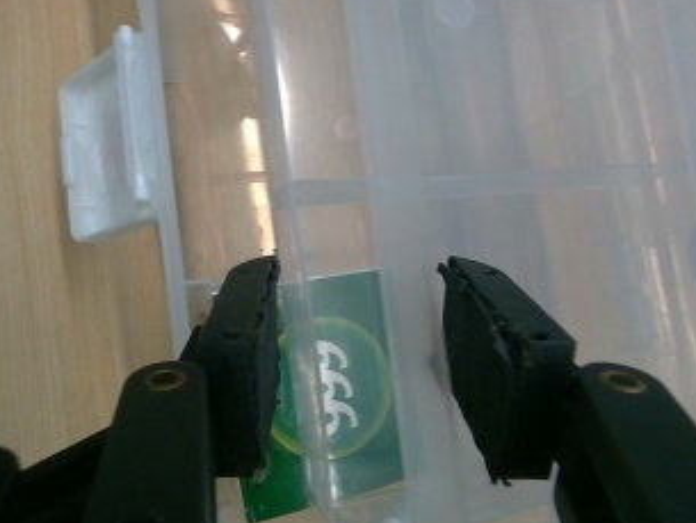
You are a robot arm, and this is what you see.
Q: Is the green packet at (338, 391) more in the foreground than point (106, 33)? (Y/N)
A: Y.
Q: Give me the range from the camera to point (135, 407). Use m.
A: 0.063m.
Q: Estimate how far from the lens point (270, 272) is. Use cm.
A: 10.4cm.
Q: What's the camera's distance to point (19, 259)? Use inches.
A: 8.9in.
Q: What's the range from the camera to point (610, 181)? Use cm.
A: 19.3cm.
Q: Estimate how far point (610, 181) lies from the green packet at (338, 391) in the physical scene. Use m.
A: 0.137m.
